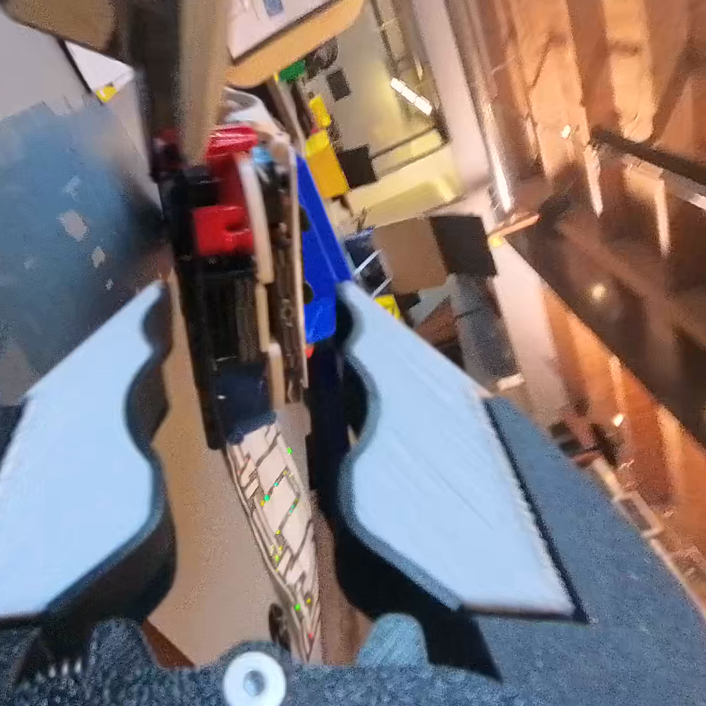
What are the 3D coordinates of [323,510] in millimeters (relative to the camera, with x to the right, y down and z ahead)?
(-38, 166, 567)

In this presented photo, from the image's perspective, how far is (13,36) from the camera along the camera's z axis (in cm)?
27.5

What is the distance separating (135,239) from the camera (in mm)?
342

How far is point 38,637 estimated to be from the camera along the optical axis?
55mm

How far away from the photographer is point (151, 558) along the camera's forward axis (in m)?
0.07

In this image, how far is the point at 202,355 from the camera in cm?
16.7

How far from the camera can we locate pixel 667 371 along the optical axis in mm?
4984

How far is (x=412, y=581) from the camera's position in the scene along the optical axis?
0.07 metres

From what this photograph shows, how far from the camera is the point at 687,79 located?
4562 millimetres

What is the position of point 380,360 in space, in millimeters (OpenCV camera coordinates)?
(4, 2, 107)

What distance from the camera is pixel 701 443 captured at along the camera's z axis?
14.282 feet

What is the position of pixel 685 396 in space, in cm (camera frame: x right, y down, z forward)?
(249.2, 33.8, 472.5)
